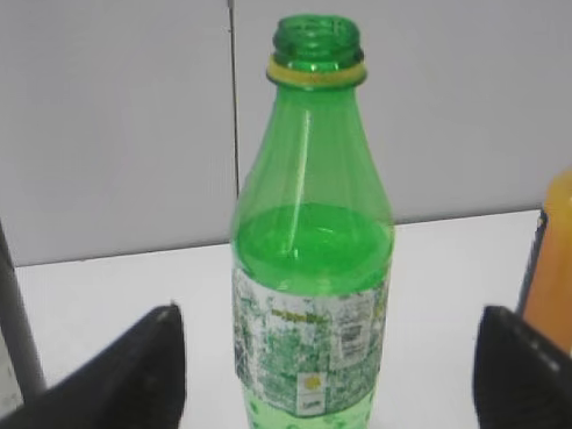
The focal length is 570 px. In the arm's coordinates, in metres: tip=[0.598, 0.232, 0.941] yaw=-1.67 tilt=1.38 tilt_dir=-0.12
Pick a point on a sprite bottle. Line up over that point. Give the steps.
Sprite bottle: at (312, 238)
Spot straight below the gripper: below the picture
Error right in the picture: about -0.002 m
Error up in the picture: about 0.074 m
Picture right, in the arm's axes = (cos(yaw), sin(yaw)) = (cos(-1.67), sin(-1.67)) = (-0.099, -0.995)
Picture up, in the arm's axes = (-sin(yaw), cos(yaw)) = (0.995, -0.099)
Move = error right * picture right + error up * picture up = -0.002 * (-0.099, -0.995) + 0.074 * (0.995, -0.099) = (0.074, -0.005) m
New position = tip + move = (0.598, 0.232) + (0.074, -0.005) = (0.672, 0.227) m
Distance to move = sqrt(0.074^2 + (-0.005)^2) = 0.074 m
Lined up already (within 0.02 m)? 0.074 >= 0.02, so no
